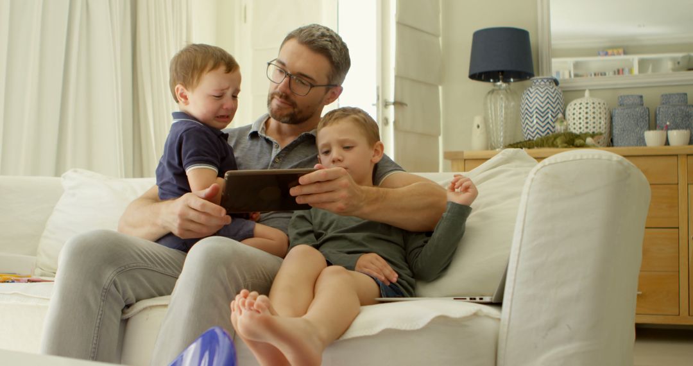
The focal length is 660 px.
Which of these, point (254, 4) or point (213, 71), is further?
point (254, 4)

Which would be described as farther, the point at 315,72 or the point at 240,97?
the point at 240,97

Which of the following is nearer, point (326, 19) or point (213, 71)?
point (213, 71)

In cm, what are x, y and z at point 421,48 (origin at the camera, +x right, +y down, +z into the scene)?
(46, -82, 400)

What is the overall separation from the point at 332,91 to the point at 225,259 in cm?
88

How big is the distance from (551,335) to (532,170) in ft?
0.98

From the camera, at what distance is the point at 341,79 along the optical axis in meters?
2.07

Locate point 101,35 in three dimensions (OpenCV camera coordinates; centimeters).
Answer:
(-138, -83, 369)

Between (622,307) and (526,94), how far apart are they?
2.73 m

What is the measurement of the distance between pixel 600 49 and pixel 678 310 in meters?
1.55

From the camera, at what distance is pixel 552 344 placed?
3.86 feet

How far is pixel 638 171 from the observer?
121 cm

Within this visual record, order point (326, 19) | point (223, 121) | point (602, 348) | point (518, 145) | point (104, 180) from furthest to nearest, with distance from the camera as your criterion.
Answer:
point (326, 19), point (518, 145), point (104, 180), point (223, 121), point (602, 348)

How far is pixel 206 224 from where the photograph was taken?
1.48 meters

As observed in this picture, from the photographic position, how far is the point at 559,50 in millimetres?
3938

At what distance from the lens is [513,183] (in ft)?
5.93

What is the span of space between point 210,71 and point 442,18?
2779 millimetres

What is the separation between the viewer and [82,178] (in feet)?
7.89

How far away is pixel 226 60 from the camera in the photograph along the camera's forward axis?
1.72 metres

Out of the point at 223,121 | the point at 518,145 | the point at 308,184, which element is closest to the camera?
the point at 308,184

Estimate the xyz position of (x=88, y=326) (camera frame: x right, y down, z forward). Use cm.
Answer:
(-52, 29, 131)

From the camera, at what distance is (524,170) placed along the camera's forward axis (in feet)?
6.17

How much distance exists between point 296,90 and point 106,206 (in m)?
0.83
